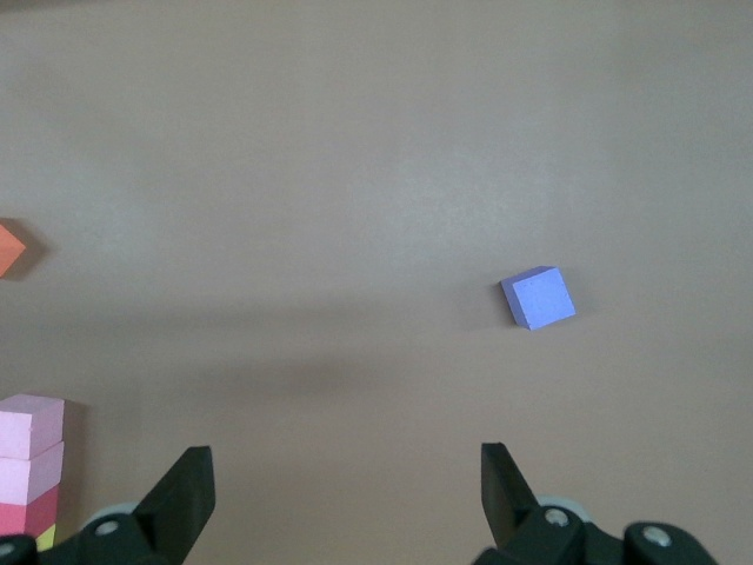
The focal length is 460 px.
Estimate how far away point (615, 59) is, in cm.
57.6
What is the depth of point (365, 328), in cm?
60.7
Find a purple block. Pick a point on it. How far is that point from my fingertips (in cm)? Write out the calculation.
Where the fingertips would meet: at (349, 450), depth ≈ 16.4 cm
Purple block: at (539, 297), depth ≈ 54.1 cm
Ahead = object depth - fingertip depth = 54.1 - 16.4 = 37.7 cm
Right of the fingertips ≈ 20.1 cm
Down from the fingertips ≈ -4.4 cm
Distance = √(ahead² + right² + down²) = √(37.7² + 20.1² + (-4.4)²) = 42.9 cm
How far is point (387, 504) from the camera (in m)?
0.623
